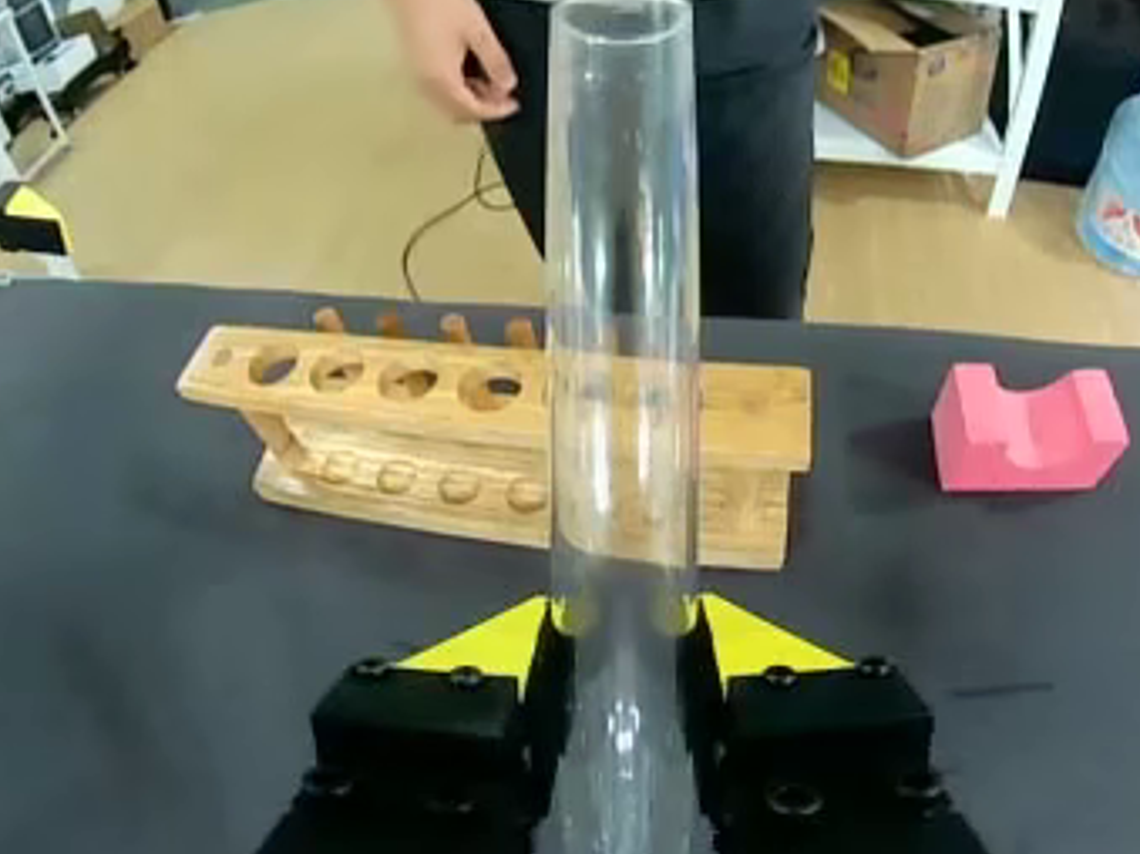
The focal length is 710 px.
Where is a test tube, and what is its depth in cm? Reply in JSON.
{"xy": [620, 220], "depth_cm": 10.3}
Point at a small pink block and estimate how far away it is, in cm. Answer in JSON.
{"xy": [1047, 438], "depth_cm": 27.3}
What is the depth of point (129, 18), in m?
2.617
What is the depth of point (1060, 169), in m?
1.559
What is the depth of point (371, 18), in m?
2.591
